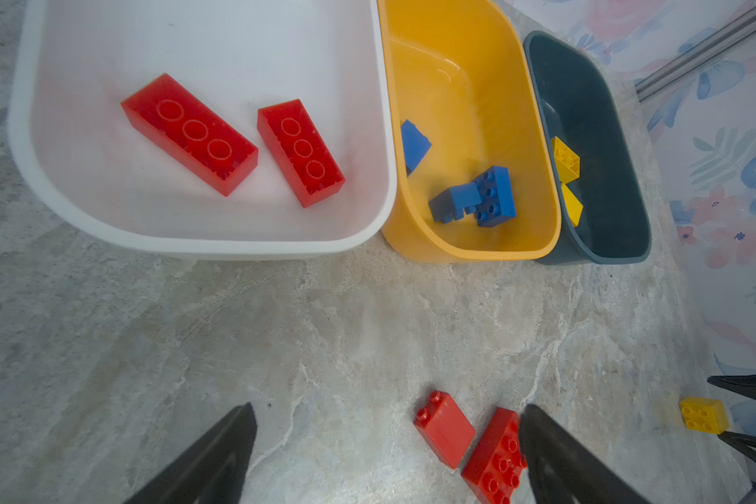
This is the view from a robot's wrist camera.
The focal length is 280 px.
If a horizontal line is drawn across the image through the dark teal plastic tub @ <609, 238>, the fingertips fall below it.
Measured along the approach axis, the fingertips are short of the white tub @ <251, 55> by 20.0 centimetres.
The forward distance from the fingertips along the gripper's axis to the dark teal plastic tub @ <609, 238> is 25.8 centimetres.
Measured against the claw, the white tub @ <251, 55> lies left.
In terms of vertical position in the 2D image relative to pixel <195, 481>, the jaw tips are further up.
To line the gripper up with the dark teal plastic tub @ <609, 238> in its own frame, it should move 28.1 centimetres right and 4.8 centimetres down.
